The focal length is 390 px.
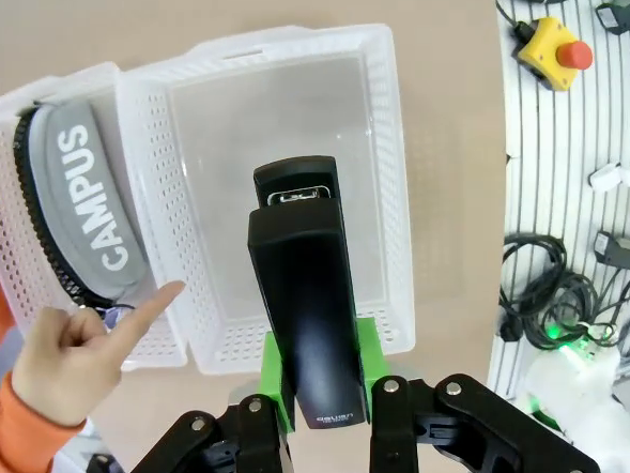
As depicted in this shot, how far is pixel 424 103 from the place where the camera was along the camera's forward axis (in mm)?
345

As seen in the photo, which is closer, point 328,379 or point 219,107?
point 328,379

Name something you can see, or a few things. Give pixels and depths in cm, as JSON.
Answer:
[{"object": "pouch", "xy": [82, 206], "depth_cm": 32.6}, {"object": "stapler", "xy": [304, 308], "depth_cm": 11.5}]

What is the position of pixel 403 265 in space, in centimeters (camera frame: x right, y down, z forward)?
(7.8, 2.6, 33.3)

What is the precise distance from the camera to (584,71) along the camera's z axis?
44.2 cm

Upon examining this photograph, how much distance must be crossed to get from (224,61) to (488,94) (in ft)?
0.822

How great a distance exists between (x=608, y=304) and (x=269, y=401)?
0.698 m

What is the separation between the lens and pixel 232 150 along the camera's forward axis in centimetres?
35.7

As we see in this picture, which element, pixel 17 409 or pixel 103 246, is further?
pixel 103 246

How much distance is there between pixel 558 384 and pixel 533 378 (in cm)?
7.0

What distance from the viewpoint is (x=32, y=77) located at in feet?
1.052

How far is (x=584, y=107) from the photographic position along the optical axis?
462 millimetres

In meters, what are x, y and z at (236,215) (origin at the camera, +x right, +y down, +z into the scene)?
(-0.077, -0.021, 0.380)

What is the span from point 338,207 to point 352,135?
0.259 m

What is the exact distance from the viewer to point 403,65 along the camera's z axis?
332 mm

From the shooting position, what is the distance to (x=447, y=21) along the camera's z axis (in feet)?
1.034

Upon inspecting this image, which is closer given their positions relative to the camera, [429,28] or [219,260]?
[429,28]

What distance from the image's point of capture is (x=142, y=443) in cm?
50.8
